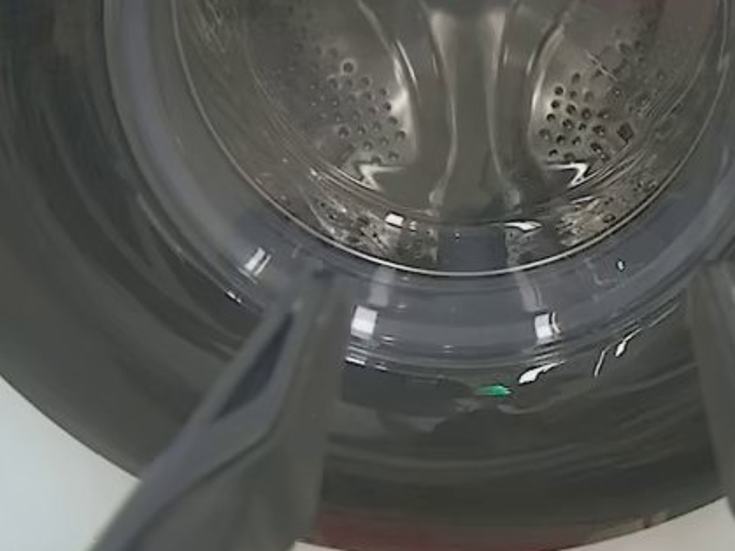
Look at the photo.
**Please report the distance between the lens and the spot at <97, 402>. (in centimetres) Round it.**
43

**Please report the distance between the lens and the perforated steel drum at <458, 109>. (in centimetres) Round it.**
42

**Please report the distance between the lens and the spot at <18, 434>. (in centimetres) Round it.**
49

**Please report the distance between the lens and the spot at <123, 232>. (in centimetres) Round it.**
40

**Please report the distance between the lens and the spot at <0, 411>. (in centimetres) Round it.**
48

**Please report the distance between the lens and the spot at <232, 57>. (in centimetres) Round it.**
41

